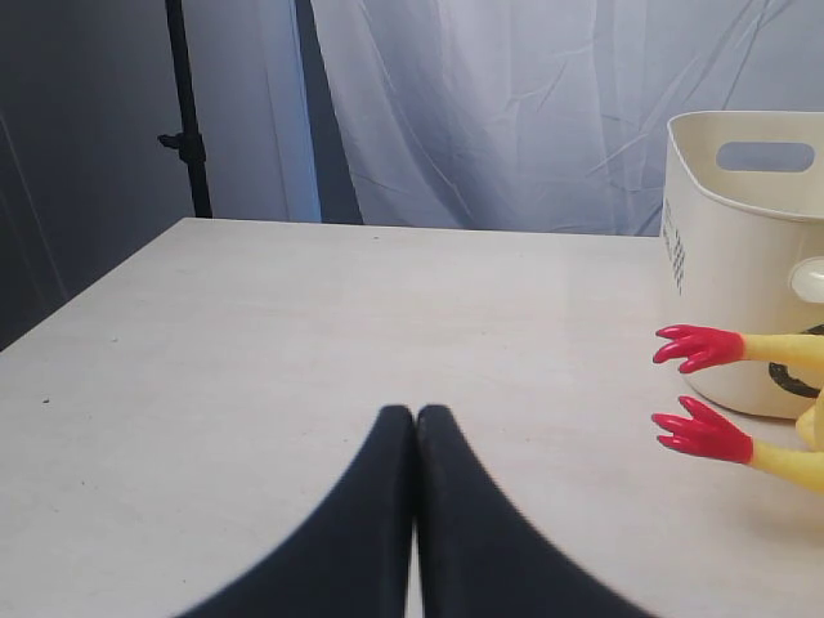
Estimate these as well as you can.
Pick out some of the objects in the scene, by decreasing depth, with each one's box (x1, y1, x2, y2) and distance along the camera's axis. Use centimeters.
1. black tripod stand: [158, 0, 212, 218], 81.9 cm
2. cream plastic bin: [660, 112, 824, 418], 35.8 cm
3. yellow rubber chicken: [653, 324, 824, 493], 28.9 cm

